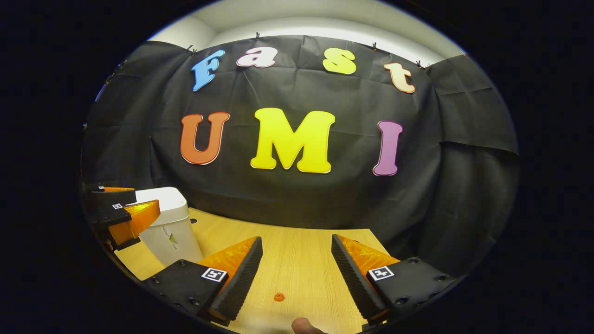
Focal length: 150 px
Input: I'm wondering how far point (207,247) is from point (345,147).
[1] 78.2 cm
[2] 115.1 cm
Output: [1] 78.2 cm
Input: Which is the far one, point (288,208) or point (207,247)?
[1] point (288,208)
[2] point (207,247)
Output: [1] point (288,208)
Input: what is distance of point (345,147) to the camera
[1] 32.1 cm
[2] 64.1 cm
[3] 16.1 cm
[4] 8.1 cm
Output: [2] 64.1 cm
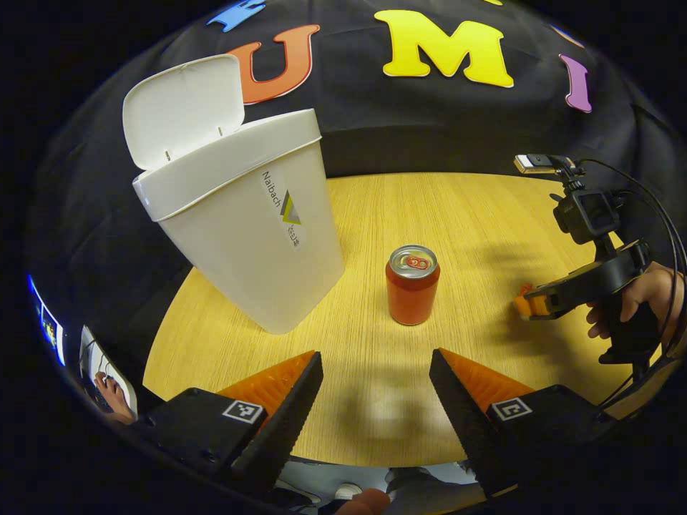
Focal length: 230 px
Input: I'm wondering how far point (509,345) is from point (338,321).
[1] 23.9 cm
[2] 12.6 cm
Output: [1] 23.9 cm
Input: Which is the far one, point (248,250) or point (358,202)?
[1] point (248,250)
[2] point (358,202)
Output: [2] point (358,202)
Input: what is distance of point (306,306) to the camera
[1] 69.5 cm
[2] 14.6 cm
[3] 6.7 cm
[4] 31.8 cm
Output: [4] 31.8 cm
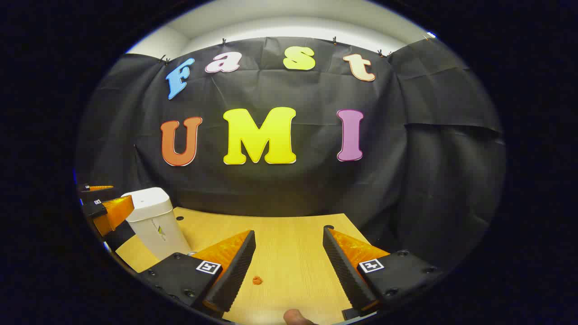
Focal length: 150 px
Input: I'm wondering how far point (180,119) is from point (402,177).
[1] 139.1 cm
[2] 96.5 cm
[3] 66.9 cm
[4] 46.4 cm
Output: [1] 139.1 cm
Input: Which is the far one, point (219,169) or point (354,262)?
[1] point (219,169)
[2] point (354,262)
Output: [1] point (219,169)
Input: what is distance of point (363,115) to the camera
[1] 18.0 cm
[2] 34.5 cm
[3] 66.2 cm
[4] 9.4 cm
Output: [3] 66.2 cm
